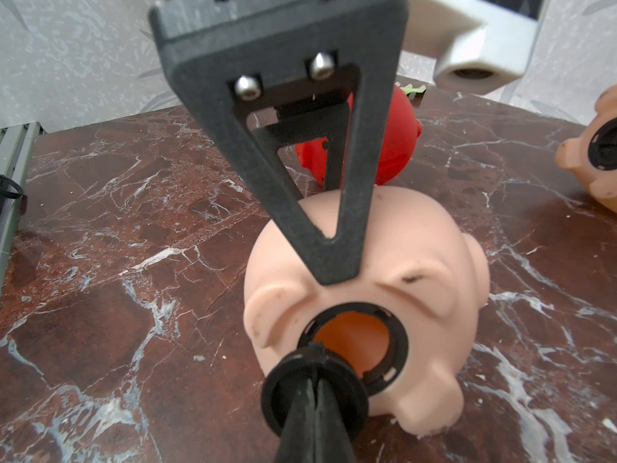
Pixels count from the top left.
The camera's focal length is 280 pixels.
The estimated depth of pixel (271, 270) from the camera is 11 centimeters.
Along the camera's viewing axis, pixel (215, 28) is 7 centimeters out.
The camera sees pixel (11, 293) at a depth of 22 centimeters.
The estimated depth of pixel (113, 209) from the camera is 30 centimeters.
